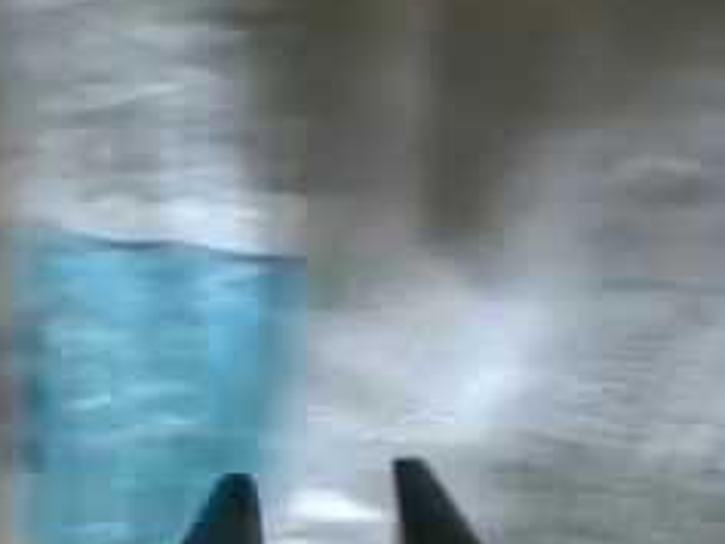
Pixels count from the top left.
| pixel (x=720, y=35) vs pixel (x=247, y=308) closest | pixel (x=720, y=35) |
| nearer of pixel (x=431, y=539) and pixel (x=680, y=26) | pixel (x=431, y=539) |
| distance from camera to pixel (x=118, y=339) | 16cm |
| depth to pixel (x=612, y=278) | 15cm |
| pixel (x=321, y=106) observed depth | 13cm |
| pixel (x=680, y=26)–pixel (x=431, y=539) distance | 8cm |
